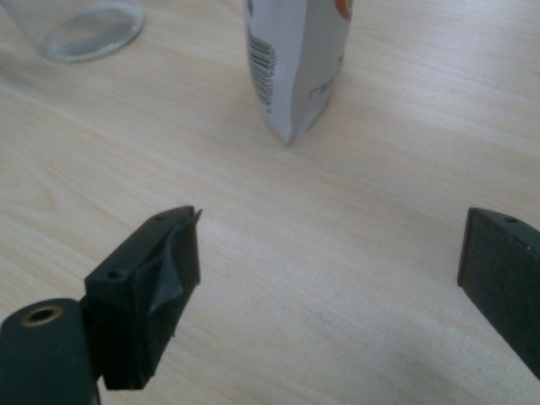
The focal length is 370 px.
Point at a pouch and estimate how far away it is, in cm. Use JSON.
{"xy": [301, 59], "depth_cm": 15.2}
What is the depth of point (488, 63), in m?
0.213
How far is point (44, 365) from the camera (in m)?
0.047
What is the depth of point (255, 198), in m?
0.172
